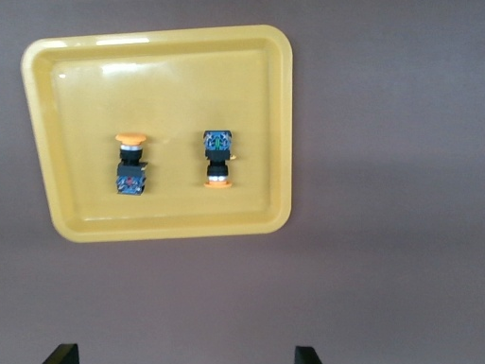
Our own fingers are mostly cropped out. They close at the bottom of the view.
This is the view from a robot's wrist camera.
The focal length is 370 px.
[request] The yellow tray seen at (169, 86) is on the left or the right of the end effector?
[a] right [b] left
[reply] b
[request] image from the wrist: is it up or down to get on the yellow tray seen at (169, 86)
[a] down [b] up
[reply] b
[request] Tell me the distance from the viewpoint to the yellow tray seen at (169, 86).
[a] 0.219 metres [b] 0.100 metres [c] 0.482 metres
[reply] c
